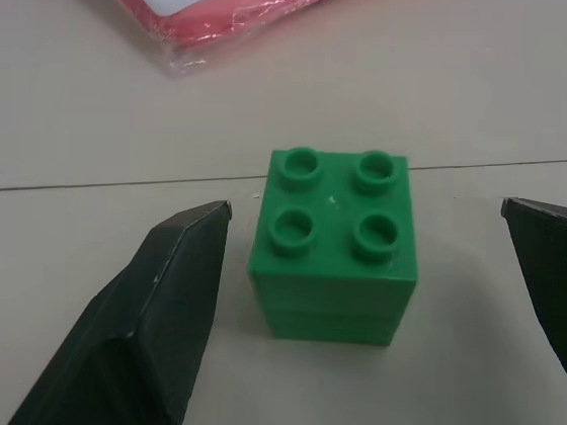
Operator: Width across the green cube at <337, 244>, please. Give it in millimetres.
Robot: 32 mm.
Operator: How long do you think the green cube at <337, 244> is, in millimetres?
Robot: 46 mm.
